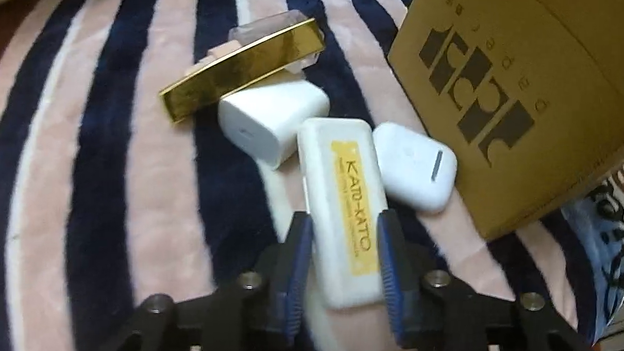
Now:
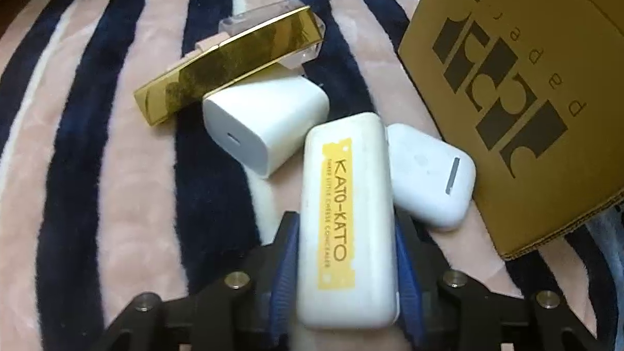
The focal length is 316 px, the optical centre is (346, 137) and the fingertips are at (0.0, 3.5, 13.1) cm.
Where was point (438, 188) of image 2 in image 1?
[424, 176]
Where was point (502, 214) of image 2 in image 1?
[481, 199]
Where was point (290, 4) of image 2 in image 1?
[292, 15]
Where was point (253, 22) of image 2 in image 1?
[261, 32]
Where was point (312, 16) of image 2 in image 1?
[314, 28]
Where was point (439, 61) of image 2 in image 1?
[425, 66]
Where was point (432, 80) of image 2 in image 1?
[418, 83]
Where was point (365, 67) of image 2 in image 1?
[358, 71]
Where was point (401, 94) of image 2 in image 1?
[391, 95]
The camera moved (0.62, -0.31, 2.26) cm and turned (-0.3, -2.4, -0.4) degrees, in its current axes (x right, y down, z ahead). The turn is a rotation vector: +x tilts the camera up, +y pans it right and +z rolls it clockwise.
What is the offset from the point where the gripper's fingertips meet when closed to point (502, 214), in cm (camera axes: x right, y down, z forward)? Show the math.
In image 1: (481, 199)
Lens distortion: too large to triangulate
Estimated depth ≈ 13.6 cm
Right of the camera ≈ 7.5 cm
Down from the camera ≈ 3.7 cm
From the fingertips = (right, down, depth) − fingertips = (7.5, 3.7, 13.6) − (0.0, 3.5, 13.1) = (7.5, 0.2, 0.5) cm
Between the fingers? no
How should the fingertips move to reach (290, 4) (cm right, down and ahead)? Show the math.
In image 1: (292, 15)
Lens distortion: small
Corrected for the turn = (292, 15) rotated by (0.3, 2.4, 0.4) degrees = (306, 14)
Disparity in x = 306 − 290 = 16 px
Pixels from centre = 306 − 346 = -40 px
Depth = (focal length × move right − pixels from centre × move ahead) ÷ disparity = (316 × 0.62 − (-40) × 2.26) ÷ 16 = (195.92 − (-90.4)) ÷ 16 = 286.32 ÷ 16 = 17.9 cm
Right of the camera ≈ -3.4 cm
Down from the camera ≈ -8.1 cm
From the fingertips = (right, down, depth) − fingertips = (-3.4, -8.1, 17.9) − (0.0, 3.5, 13.1) = (-3.4, -11.6, 4.8) cm
Between the fingers? no
